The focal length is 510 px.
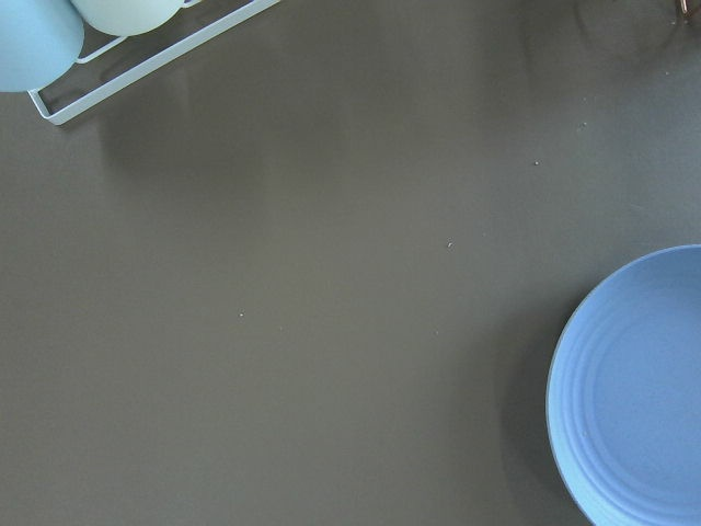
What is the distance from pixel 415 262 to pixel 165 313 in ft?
0.609

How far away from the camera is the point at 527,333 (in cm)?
37.4

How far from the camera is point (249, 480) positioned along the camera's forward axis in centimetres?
36.3

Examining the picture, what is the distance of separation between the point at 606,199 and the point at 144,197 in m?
0.343

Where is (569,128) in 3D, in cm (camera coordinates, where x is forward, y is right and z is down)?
(38.3, 16.4, -10.3)

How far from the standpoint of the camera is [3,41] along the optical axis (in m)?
0.264

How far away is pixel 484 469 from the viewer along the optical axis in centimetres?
36.7

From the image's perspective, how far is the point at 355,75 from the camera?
0.383 m

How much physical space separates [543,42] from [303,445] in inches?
13.76

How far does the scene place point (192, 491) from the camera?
362mm

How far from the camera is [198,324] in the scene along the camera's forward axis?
1.213 ft

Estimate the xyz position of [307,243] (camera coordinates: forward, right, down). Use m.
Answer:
(0.374, -0.032, -0.016)

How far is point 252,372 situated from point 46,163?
21.7 centimetres

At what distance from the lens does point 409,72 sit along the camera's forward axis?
384 millimetres

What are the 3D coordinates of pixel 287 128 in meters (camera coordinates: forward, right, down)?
(0.380, -0.047, -0.102)

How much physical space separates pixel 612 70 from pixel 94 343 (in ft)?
1.428

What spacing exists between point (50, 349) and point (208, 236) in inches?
5.47

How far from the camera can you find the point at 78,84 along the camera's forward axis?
37.9 centimetres
